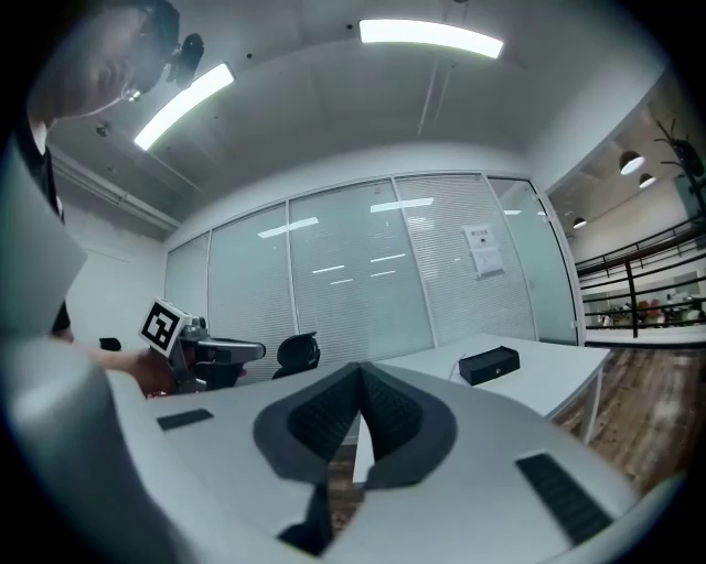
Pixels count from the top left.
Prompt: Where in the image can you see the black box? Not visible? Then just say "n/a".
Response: (490, 362)

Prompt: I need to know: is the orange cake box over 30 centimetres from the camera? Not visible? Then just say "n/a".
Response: n/a

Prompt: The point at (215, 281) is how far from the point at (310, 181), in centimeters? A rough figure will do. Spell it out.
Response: One hundred fifty-three centimetres

